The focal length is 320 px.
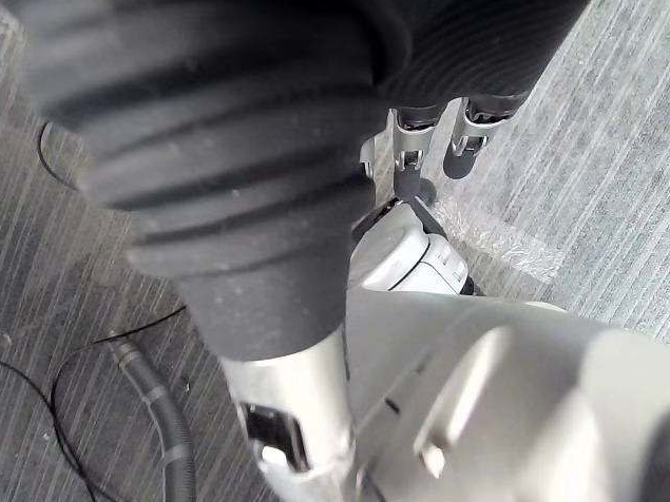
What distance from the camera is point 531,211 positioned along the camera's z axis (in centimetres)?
57.1

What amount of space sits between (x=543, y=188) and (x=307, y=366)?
0.64 metres

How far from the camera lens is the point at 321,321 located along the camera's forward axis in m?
0.06

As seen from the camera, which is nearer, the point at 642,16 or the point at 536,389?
the point at 536,389

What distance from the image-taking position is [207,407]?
0.65 metres

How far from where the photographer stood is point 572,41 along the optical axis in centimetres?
54.1

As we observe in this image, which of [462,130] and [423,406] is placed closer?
[423,406]

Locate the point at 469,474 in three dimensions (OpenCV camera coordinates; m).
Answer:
(0.037, 0.062, 0.087)

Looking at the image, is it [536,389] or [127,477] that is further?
[127,477]

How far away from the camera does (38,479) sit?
682 millimetres

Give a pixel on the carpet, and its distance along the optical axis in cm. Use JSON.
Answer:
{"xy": [597, 146], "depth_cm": 55.4}

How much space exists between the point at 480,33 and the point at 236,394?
99mm

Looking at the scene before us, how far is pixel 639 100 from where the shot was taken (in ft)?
1.79

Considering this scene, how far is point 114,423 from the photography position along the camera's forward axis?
2.158 feet

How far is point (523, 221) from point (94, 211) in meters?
0.81

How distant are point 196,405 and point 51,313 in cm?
35.8

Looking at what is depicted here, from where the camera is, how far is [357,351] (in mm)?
169

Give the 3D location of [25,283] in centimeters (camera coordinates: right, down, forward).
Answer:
(-64.8, 6.7, 64.2)
